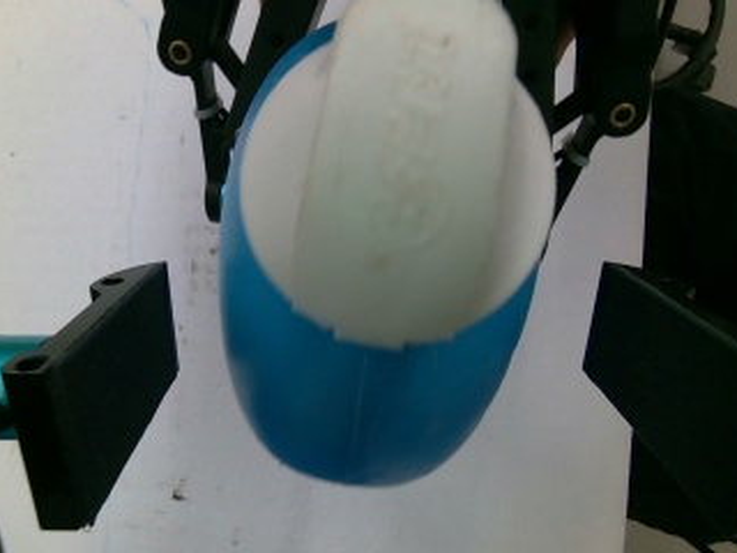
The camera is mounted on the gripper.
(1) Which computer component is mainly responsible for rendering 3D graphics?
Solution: The graphics processing unit (GPU)
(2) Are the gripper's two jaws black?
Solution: Yes, both of the gripper's jaws are black.
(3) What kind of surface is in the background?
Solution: It is a whitish surface with a few dark marks and specks.
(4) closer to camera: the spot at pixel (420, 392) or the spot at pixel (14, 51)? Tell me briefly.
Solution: Should be the spot at pixel (420, 392).
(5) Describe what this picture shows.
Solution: A blue container with a large white cap sits between the open black jaws of a gripper, seen from close up.
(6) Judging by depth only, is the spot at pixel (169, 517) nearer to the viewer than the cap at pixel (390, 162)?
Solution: No.
